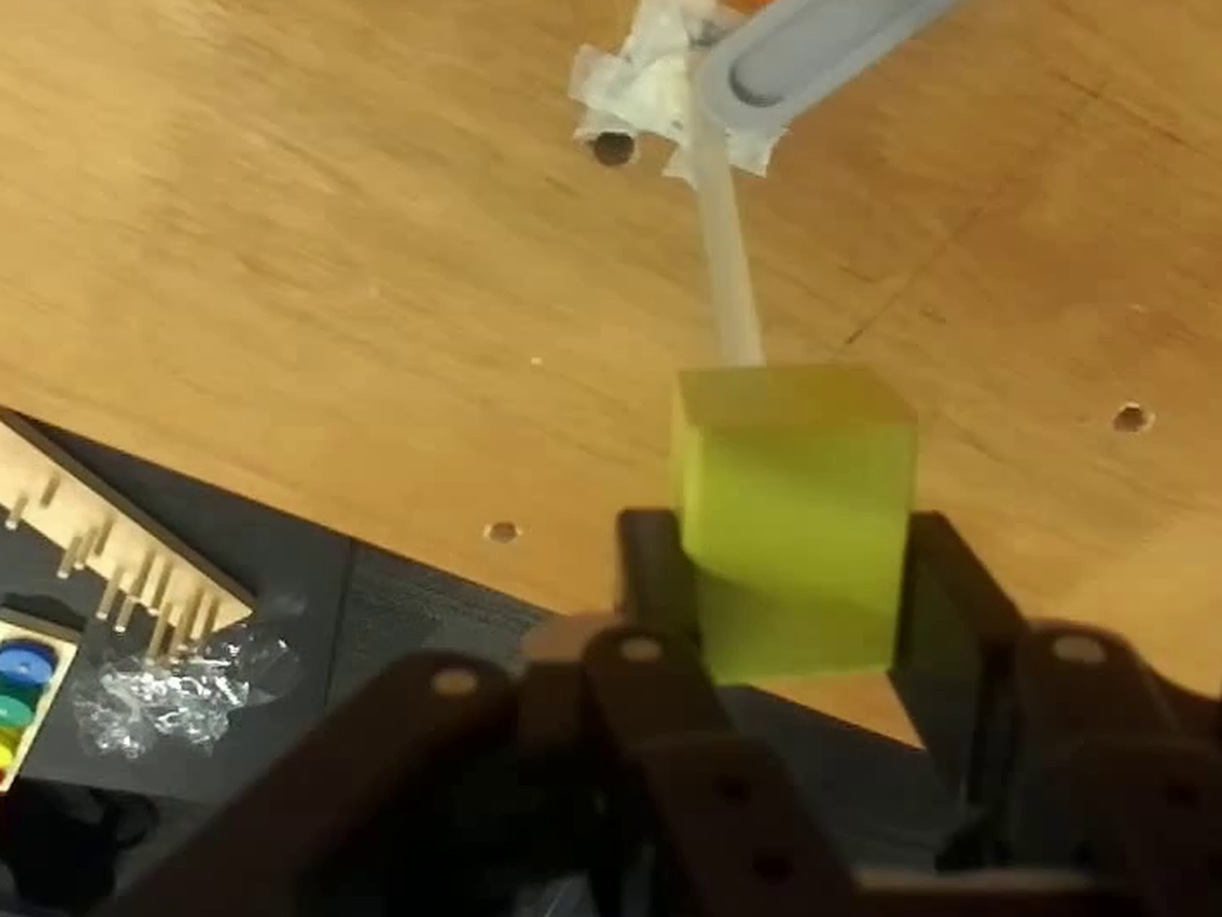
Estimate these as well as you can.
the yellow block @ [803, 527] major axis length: 4.0cm
